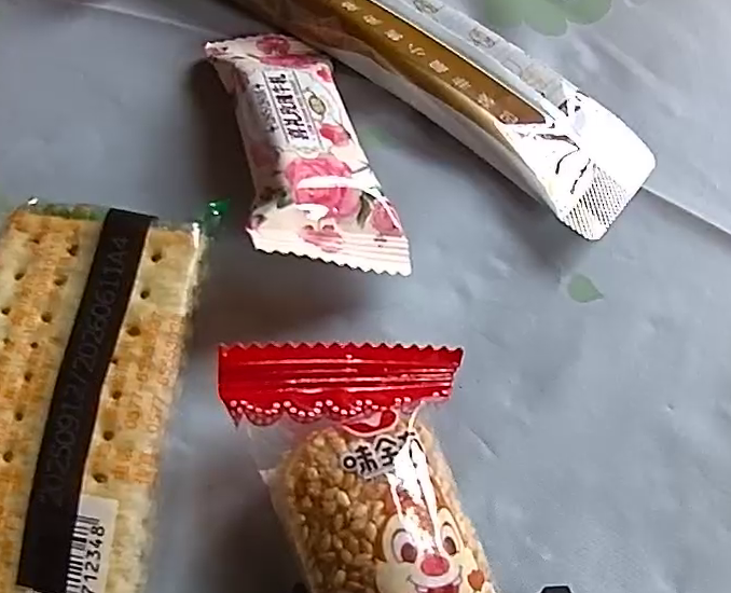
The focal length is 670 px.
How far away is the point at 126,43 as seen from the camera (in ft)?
0.563

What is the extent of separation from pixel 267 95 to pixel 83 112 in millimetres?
54

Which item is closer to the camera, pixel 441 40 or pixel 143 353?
pixel 143 353

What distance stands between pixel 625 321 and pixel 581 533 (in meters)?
0.051

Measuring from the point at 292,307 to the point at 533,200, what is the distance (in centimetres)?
6.4

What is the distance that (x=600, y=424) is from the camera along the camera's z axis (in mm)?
134

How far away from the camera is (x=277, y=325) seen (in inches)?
5.47

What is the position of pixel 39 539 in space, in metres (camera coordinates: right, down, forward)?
(-0.058, 0.039, 0.100)

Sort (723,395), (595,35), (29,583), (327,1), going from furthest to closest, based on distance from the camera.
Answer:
(595,35)
(327,1)
(723,395)
(29,583)

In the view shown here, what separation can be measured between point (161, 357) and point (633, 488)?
10.0cm

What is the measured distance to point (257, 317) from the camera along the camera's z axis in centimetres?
13.9

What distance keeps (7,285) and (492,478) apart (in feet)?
0.349

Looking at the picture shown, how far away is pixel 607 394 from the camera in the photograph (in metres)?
0.137

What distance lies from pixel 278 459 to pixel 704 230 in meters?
0.124

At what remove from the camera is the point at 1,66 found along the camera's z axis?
0.548 feet

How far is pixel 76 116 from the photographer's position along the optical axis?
0.160 meters

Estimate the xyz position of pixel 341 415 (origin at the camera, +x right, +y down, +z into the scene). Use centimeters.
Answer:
(-0.4, 1.9, 10.6)

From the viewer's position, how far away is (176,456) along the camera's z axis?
125 millimetres

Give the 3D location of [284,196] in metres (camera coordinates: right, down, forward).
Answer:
(-0.016, -0.020, 0.130)

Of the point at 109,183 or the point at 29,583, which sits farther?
the point at 109,183

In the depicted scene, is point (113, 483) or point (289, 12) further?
point (289, 12)

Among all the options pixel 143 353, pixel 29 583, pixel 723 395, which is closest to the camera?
pixel 29 583

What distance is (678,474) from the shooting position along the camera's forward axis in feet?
0.428
